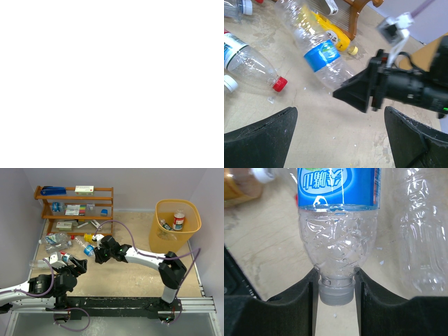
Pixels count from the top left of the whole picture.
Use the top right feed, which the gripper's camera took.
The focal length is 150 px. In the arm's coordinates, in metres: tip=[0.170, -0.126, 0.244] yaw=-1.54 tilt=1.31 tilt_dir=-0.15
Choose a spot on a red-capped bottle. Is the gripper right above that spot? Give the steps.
Red-capped bottle: at (236, 52)
Where the gripper would land: (282, 132)
Gap right in the picture ≈ -0.116 m
Gap up in the picture ≈ 0.123 m
Picture right, in the arm's axes = (cos(yaw), sin(yaw)) = (cos(-1.54), sin(-1.54)) = (0.031, -1.000)
Picture up, in the arm's axes = (-sin(yaw), cos(yaw)) = (1.000, 0.031)
Move = gap right × picture right + gap up × picture up = -0.116 × (0.031, -1.000) + 0.123 × (1.000, 0.031) = (0.119, 0.120) m
Goal = tip + move = (0.170, -0.126) + (0.119, 0.120) = (0.289, -0.006) m
Length of the move = √(0.119² + 0.120²) = 0.169 m
Lined up (within 0.02 m)? 0.169 ≥ 0.02, so no
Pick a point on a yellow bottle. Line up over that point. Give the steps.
Yellow bottle: at (331, 29)
Where the gripper would land: (282, 132)
Gap right in the picture ≈ 0.072 m
Gap up in the picture ≈ 0.278 m
Picture right, in the arm's axes = (cos(yaw), sin(yaw)) = (cos(-1.54), sin(-1.54)) = (0.031, -1.000)
Picture up, in the arm's axes = (-sin(yaw), cos(yaw)) = (1.000, 0.031)
Move = gap right × picture right + gap up × picture up = 0.072 × (0.031, -1.000) + 0.278 × (1.000, 0.031) = (0.280, -0.063) m
Goal = tip + move = (0.170, -0.126) + (0.280, -0.063) = (0.450, -0.189) m
Length of the move = √(0.280² + (-0.063)²) = 0.287 m
Lined up before the move (within 0.02 m)? 0.287 ≥ 0.02, so no
